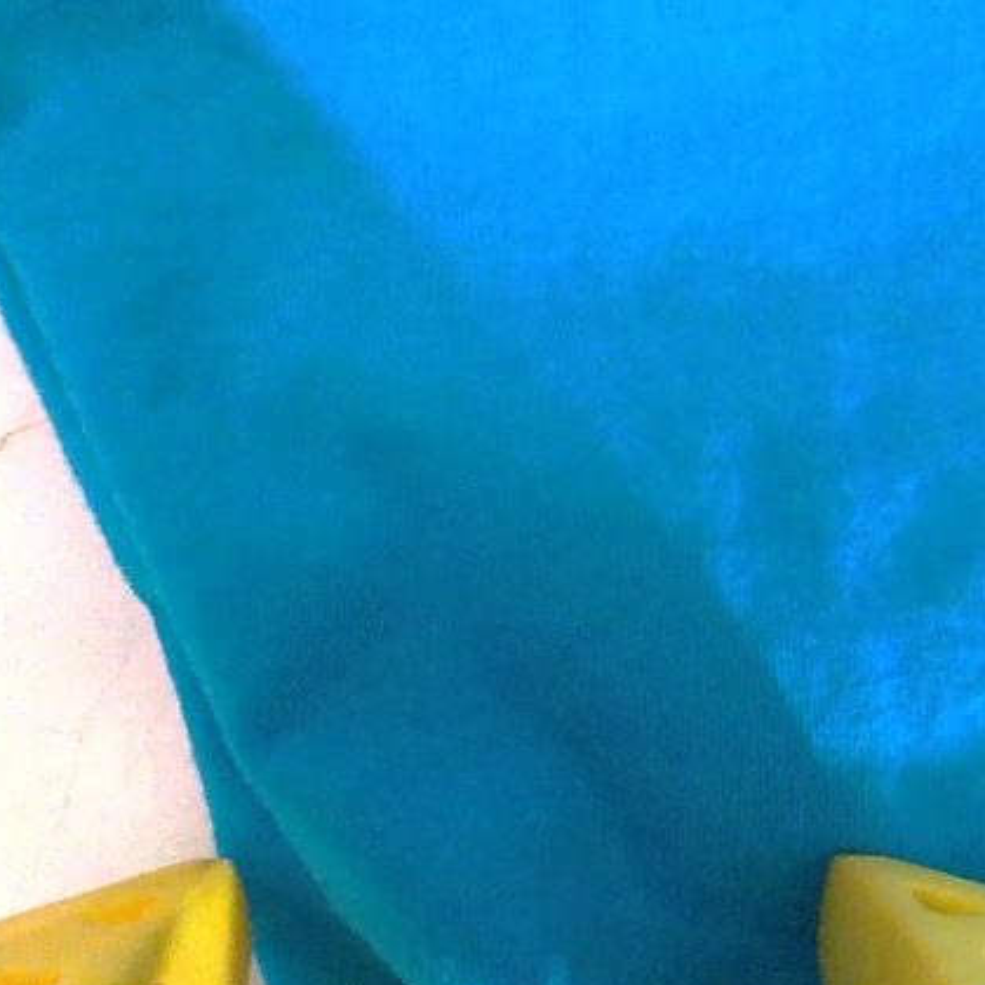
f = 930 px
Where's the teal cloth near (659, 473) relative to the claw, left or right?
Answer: Right
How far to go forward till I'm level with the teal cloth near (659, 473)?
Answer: 16 mm
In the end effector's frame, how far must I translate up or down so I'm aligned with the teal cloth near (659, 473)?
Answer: 41 mm up
